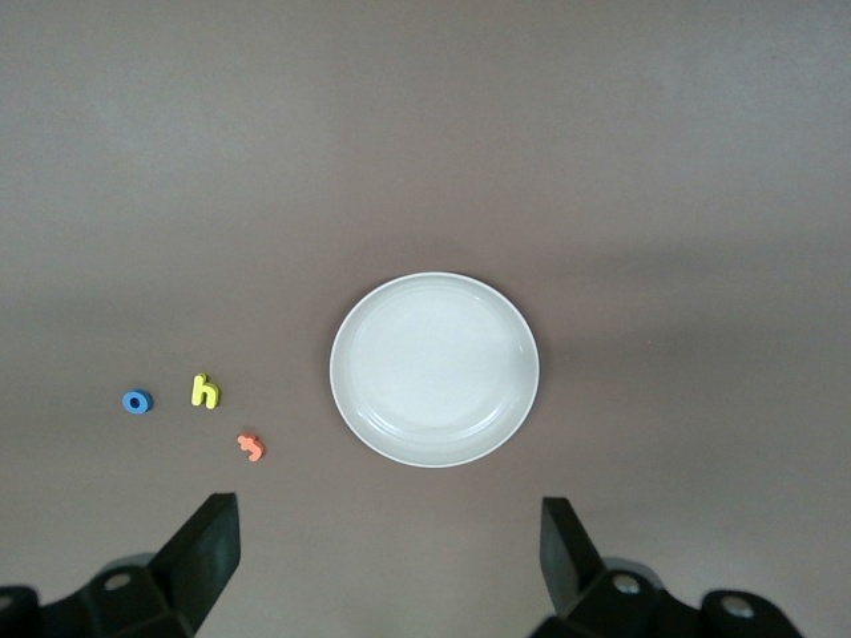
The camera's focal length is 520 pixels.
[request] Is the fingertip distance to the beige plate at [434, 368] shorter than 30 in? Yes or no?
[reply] Yes.
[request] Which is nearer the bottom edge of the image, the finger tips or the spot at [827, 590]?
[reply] The spot at [827, 590].
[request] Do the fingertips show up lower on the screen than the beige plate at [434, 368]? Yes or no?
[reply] Yes.
